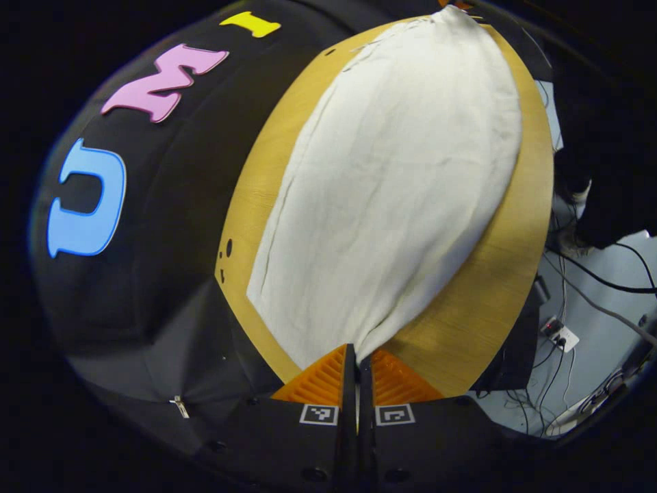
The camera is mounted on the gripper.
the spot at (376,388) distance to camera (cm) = 7.8
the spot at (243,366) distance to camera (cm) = 62.1
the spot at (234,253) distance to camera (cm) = 54.4
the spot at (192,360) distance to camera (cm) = 54.2
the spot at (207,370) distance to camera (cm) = 54.8
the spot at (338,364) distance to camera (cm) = 10.6
